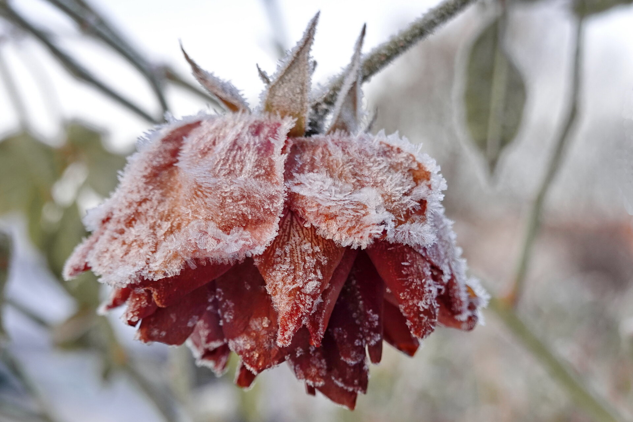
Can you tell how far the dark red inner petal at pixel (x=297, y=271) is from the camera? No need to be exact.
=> about 10 cm
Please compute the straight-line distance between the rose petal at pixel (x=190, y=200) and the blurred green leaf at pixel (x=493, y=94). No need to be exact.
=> about 9 cm
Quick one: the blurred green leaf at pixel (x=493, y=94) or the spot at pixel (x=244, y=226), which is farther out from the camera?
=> the blurred green leaf at pixel (x=493, y=94)
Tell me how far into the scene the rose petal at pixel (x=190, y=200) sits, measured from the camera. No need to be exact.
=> about 10 cm
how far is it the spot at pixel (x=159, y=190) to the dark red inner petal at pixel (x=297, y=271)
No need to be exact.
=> about 3 cm
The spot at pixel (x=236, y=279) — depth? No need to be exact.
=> about 11 cm
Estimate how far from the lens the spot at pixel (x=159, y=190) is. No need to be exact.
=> about 10 cm
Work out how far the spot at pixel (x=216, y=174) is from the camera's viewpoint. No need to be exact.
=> about 10 cm
